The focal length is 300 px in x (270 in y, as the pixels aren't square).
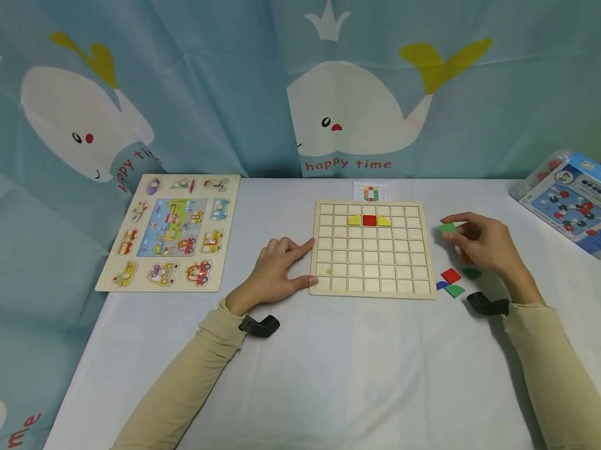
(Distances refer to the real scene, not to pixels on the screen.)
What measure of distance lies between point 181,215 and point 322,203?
29.5 centimetres

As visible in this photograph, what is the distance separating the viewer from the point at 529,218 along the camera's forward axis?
58.0 cm

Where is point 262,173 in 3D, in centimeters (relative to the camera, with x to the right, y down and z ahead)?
(-9.0, -13.5, 71.1)

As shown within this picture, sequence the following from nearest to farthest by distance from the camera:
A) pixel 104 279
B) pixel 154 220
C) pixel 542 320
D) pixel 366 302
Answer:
pixel 542 320, pixel 366 302, pixel 104 279, pixel 154 220

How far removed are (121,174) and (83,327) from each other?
0.347 m

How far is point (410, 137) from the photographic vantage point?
0.534 meters

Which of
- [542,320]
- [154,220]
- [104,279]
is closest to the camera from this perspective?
[542,320]

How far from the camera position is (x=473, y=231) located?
498 mm

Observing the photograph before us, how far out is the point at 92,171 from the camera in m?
0.560

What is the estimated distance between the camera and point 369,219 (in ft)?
1.961

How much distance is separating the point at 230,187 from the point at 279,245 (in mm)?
215

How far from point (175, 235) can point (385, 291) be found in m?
0.425

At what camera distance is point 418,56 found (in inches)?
15.21

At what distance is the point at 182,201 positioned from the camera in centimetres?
65.7

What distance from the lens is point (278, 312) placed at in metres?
0.513

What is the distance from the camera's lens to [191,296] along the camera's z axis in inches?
20.86

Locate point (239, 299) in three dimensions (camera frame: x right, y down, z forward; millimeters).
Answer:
(-95, 129, 468)

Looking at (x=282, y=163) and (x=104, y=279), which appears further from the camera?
(x=282, y=163)

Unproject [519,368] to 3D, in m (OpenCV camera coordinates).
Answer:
(0.327, 0.239, 0.427)

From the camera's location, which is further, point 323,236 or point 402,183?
point 402,183

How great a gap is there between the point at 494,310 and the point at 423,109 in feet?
1.218

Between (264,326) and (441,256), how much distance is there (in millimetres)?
346

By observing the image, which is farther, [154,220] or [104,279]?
[154,220]
